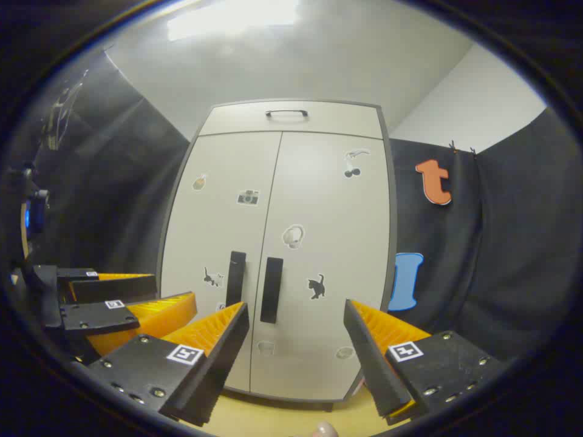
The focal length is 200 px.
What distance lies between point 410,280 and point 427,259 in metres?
0.138

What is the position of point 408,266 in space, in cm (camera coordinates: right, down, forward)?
(52.1, 23.8, 72.9)

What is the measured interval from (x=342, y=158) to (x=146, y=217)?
3.179ft

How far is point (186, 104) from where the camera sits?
140.0 centimetres

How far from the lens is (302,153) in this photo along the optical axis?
0.438 meters

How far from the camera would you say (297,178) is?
0.420m

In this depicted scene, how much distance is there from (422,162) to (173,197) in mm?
1118

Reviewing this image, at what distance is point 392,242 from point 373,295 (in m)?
0.127

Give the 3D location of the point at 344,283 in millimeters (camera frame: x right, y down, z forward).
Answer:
(101, 142, 345)

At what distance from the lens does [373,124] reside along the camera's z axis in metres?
0.441

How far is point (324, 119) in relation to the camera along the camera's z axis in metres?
0.468

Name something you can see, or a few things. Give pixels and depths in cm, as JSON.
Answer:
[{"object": "pale double-door shoe cabinet", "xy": [281, 255], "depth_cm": 37.6}]

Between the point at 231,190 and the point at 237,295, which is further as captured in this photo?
the point at 231,190

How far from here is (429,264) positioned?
0.704 meters

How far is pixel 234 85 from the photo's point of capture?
4.211ft

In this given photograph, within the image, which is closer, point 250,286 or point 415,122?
point 250,286

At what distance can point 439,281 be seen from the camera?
66.5 centimetres

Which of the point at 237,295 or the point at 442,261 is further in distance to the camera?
the point at 442,261
